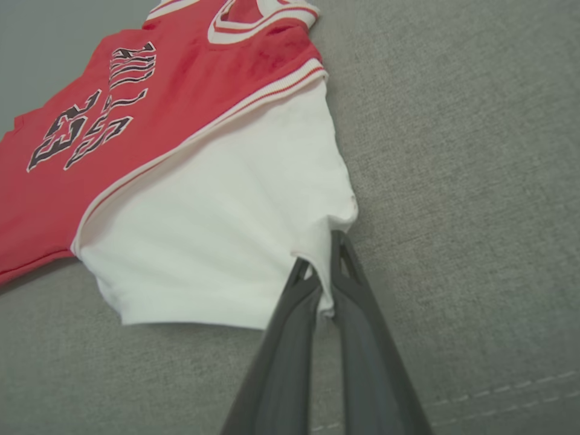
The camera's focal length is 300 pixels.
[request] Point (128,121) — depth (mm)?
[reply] Looks like 208 millimeters.
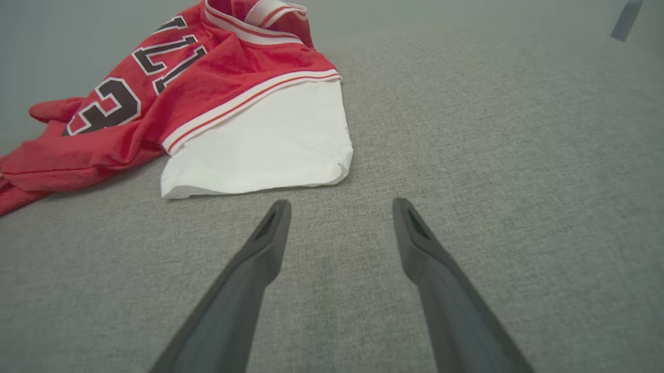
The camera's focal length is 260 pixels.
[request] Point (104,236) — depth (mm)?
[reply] Looks like 168 millimeters.
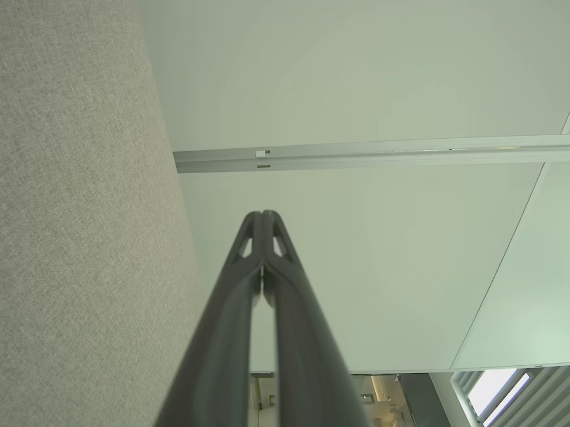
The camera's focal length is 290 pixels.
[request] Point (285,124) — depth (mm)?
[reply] Looks like 694 millimeters.
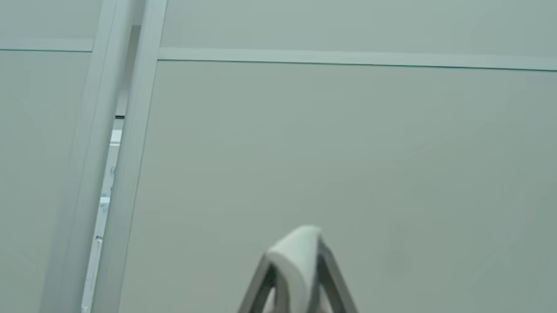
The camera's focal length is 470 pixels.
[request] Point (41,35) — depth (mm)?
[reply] Looks like 538 millimeters.
